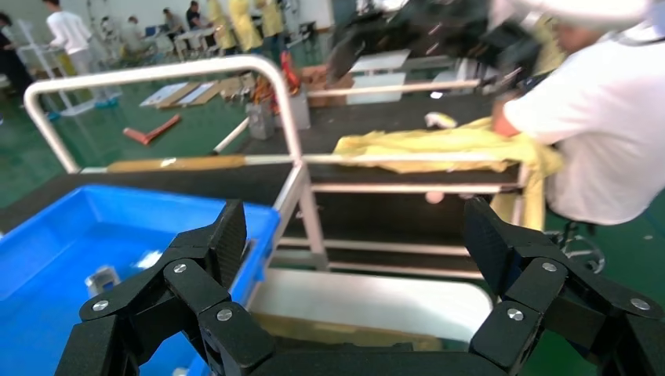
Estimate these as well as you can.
Q1. At what distance from the camera does the spot at pixel column 403, row 301 appear? Roughly is fine.
A1. approximately 28 inches

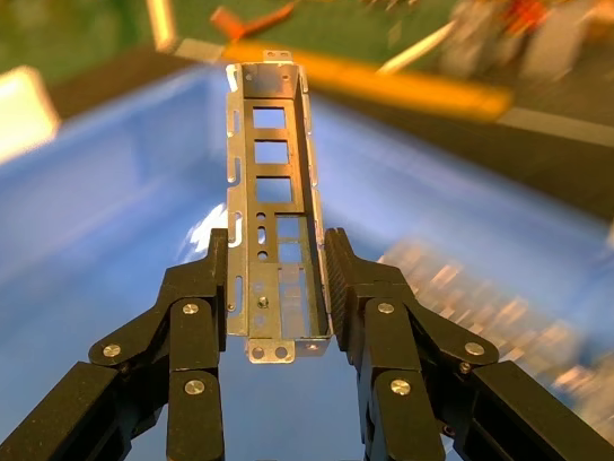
Q2. At what distance from the camera does the spot at pixel column 453, row 68 appear? Roughly is fine.
A2. approximately 45 inches

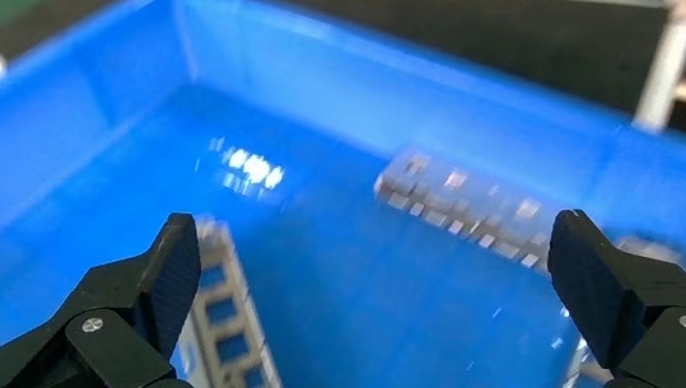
Q3. At what distance from the camera does the spot at pixel column 421, row 269 appear? Roughly is fine.
A3. approximately 11 inches

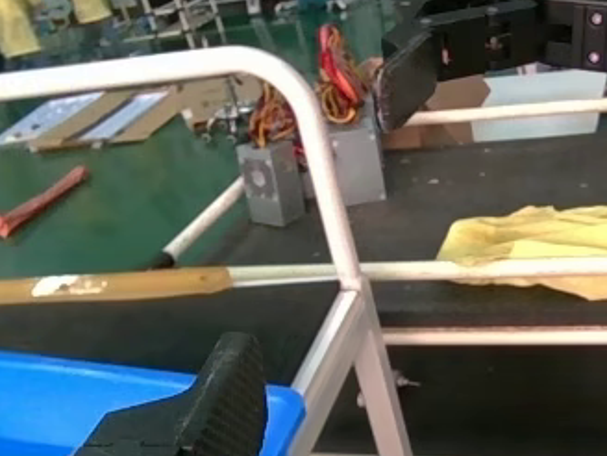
Q4. At what distance from the camera does the spot at pixel column 285, row 380 appear? Roughly is fine.
A4. approximately 27 inches

